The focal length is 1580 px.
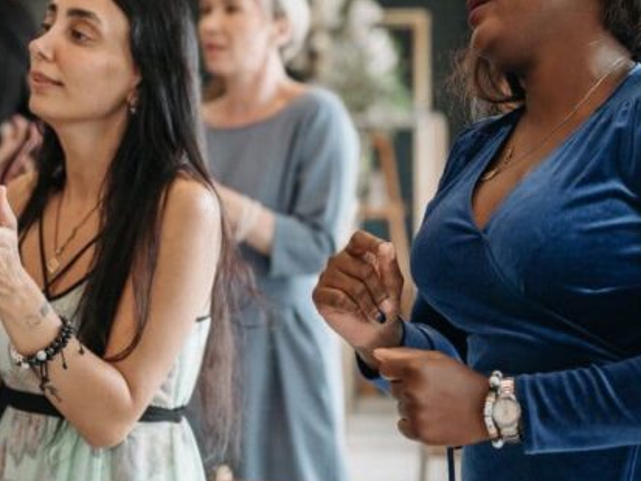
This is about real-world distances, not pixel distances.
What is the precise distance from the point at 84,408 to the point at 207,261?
0.89 feet

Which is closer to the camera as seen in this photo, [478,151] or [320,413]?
[478,151]

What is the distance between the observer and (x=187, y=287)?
2.06 meters

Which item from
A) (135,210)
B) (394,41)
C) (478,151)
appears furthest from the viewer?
(394,41)

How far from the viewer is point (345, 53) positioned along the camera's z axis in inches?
338

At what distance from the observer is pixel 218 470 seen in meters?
2.58

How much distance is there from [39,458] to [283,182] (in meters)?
1.64

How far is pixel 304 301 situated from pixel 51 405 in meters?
1.56

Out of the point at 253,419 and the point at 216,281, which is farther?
the point at 253,419

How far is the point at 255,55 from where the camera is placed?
375 centimetres

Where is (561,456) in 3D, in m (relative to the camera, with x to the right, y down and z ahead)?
(0.23, 0.20, 1.52)

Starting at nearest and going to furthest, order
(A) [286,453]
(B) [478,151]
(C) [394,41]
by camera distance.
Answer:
(B) [478,151], (A) [286,453], (C) [394,41]

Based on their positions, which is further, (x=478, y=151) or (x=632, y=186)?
(x=478, y=151)

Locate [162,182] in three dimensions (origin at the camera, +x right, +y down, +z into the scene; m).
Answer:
(-0.22, -0.08, 2.16)

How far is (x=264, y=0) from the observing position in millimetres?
3843

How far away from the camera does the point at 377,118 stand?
28.4 feet

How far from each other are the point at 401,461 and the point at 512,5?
19.3 ft

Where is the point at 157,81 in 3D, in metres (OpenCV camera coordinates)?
(-0.23, -0.23, 2.23)

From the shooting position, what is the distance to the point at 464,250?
1588 mm

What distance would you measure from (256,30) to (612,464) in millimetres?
2455

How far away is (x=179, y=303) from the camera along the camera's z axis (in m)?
2.05

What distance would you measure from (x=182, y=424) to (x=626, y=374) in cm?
90

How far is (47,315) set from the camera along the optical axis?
189 centimetres
